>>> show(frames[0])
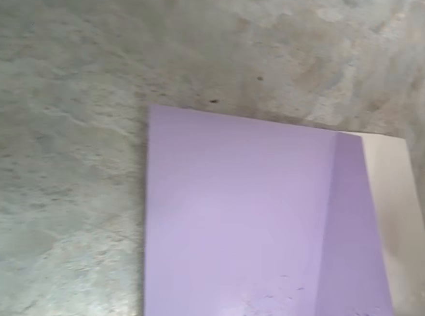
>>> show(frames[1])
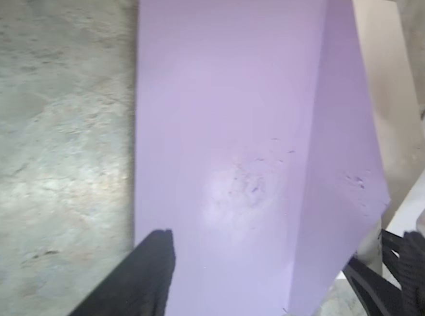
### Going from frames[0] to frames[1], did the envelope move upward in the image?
yes

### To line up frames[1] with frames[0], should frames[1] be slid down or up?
down

